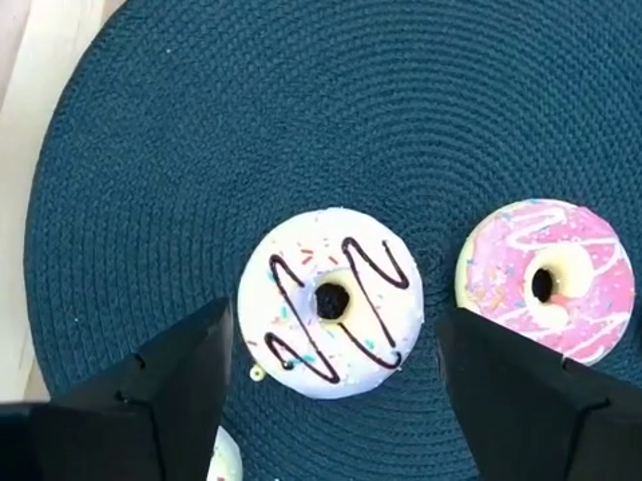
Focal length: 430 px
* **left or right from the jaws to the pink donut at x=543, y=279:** right
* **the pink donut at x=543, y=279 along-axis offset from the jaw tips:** 95 mm
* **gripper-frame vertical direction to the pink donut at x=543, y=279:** down
